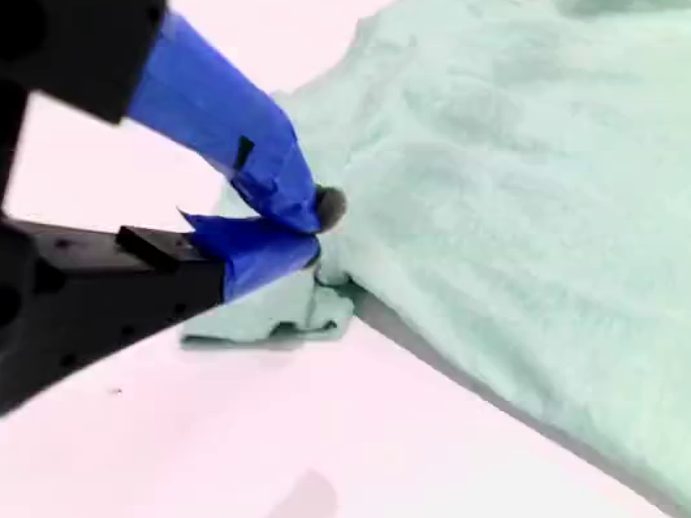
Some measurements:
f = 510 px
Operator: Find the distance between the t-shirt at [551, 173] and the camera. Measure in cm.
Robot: 15.4 cm or so.
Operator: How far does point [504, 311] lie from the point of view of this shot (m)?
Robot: Depth: 0.140 m.
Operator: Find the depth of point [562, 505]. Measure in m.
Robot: Roughly 0.117 m from the viewpoint.
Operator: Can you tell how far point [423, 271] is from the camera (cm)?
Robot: 15.2 cm or so.
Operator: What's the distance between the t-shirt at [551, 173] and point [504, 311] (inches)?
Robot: 1.8 in
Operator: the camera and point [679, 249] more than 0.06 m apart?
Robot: Yes.
